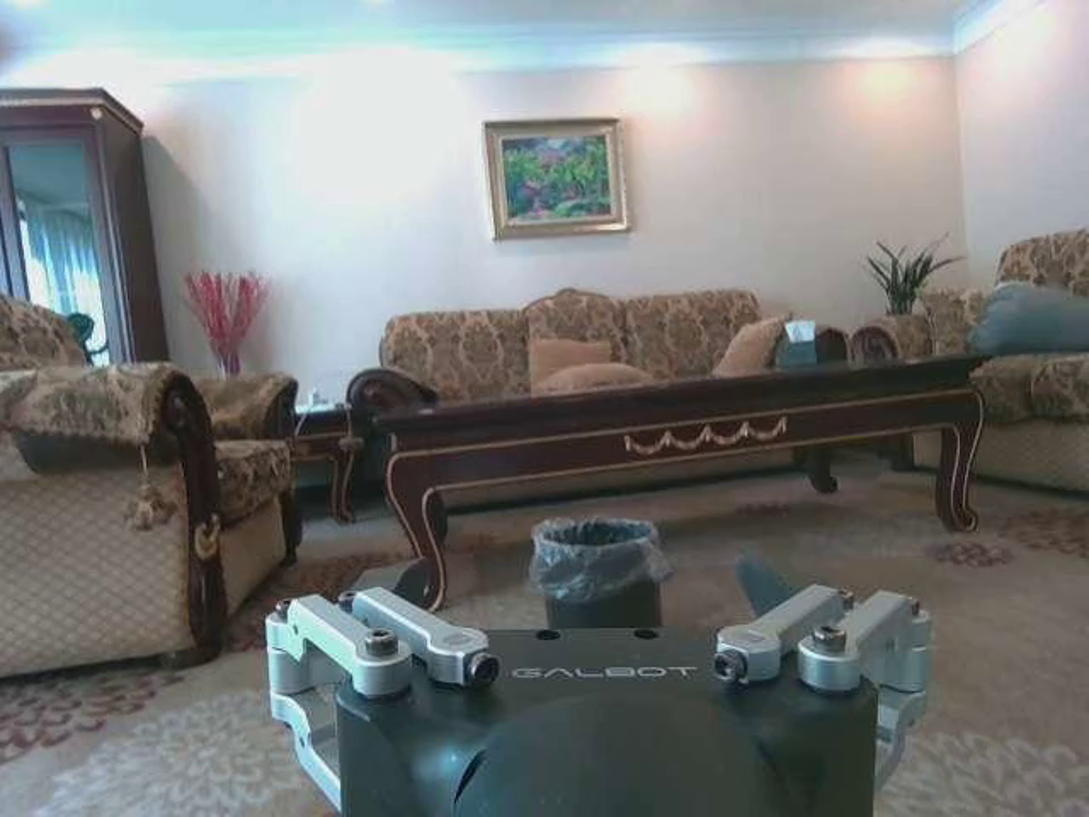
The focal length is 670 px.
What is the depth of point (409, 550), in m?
2.343
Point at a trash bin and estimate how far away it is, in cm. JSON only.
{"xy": [599, 571], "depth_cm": 115.3}
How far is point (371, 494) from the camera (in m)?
3.390
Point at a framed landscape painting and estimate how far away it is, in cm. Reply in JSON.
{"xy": [553, 169], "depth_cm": 382.4}
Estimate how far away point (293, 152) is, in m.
3.628
